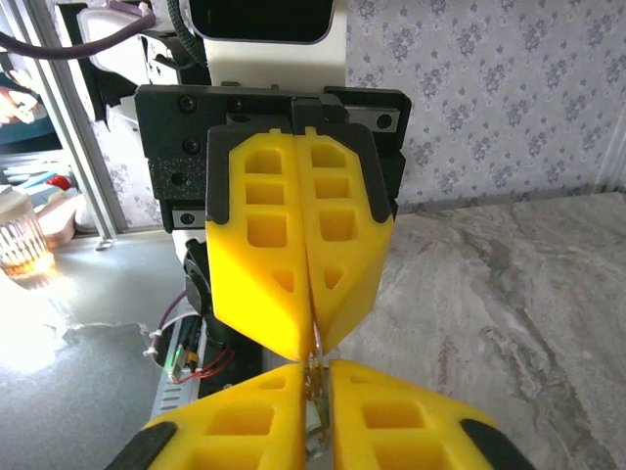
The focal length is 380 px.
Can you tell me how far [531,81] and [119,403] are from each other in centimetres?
80.7

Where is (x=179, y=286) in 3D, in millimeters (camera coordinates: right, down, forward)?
(-205, 78, 580)

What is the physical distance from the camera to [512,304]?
0.513 meters

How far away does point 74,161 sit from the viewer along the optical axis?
637 mm

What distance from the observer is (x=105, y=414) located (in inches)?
16.03

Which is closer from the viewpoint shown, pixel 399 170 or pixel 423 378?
pixel 399 170

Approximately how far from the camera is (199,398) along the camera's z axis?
41.4 centimetres

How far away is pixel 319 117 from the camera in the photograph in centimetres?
12.7

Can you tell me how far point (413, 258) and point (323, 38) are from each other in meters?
0.520

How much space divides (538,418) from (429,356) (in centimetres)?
11.9

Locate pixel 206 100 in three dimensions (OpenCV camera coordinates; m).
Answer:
(-0.037, -0.046, 0.130)

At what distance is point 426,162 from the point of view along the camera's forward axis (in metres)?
0.743

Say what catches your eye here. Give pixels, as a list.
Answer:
- dark wire keyring [315, 370]

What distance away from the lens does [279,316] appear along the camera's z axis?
90 millimetres

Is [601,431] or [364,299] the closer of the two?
[364,299]

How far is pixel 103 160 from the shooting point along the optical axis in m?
0.669

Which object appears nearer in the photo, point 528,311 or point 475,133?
point 528,311

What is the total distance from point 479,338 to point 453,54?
0.467m
